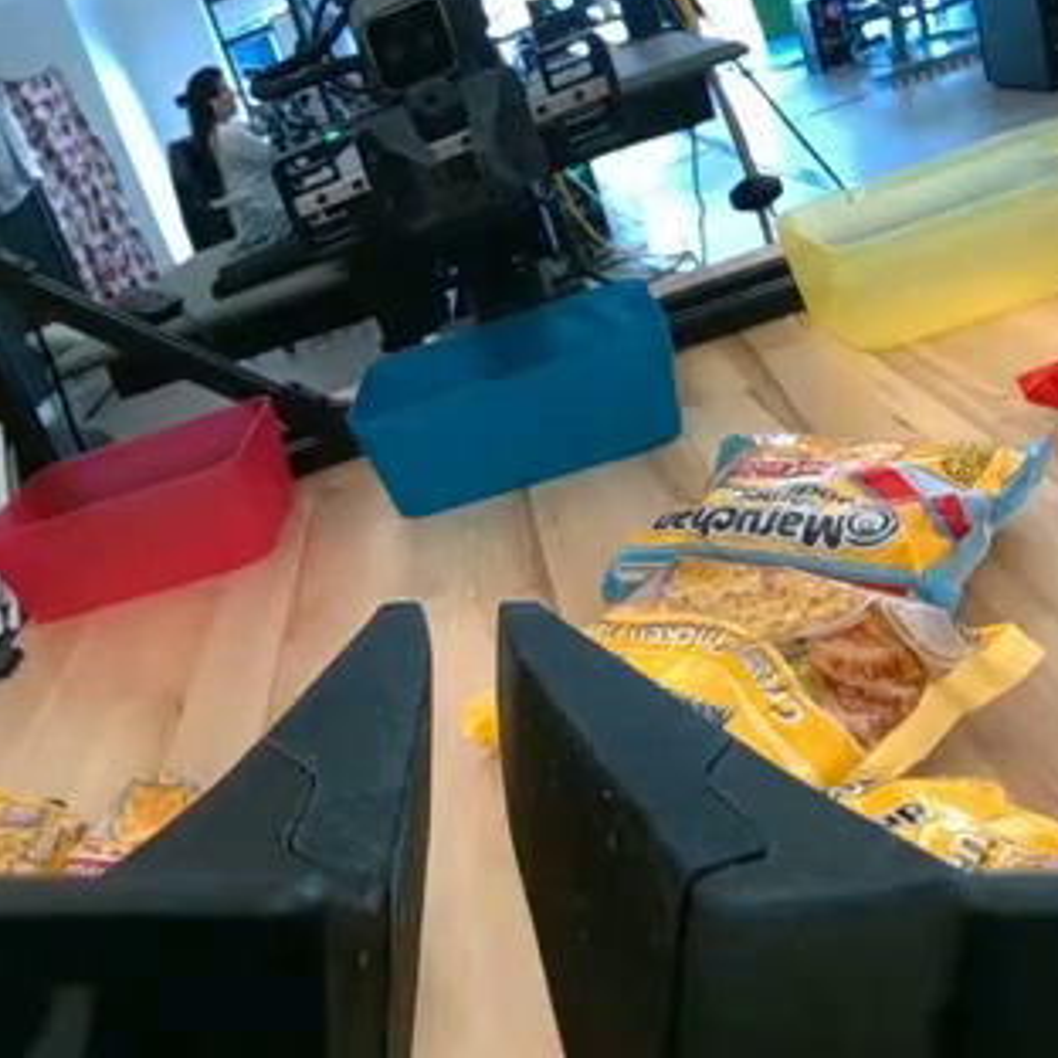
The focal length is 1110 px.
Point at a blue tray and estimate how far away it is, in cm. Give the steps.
Pixel: (493, 412)
Edges: (365, 447), (674, 354)
Apparent size = √((674 − 365)² + (447 − 354)²) = 323 px
Actual size ≈ 17.3 cm
Distance from the camera = focal length × actual size ÷ apparent size = 1110 × 17.3 ÷ 323 = 59.5 cm
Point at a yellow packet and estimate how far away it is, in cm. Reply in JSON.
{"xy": [832, 669], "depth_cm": 32.0}
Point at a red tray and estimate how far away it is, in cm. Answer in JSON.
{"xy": [154, 513], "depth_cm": 65.2}
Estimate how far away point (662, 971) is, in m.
0.067
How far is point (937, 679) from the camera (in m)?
0.305
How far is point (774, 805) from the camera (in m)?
0.066
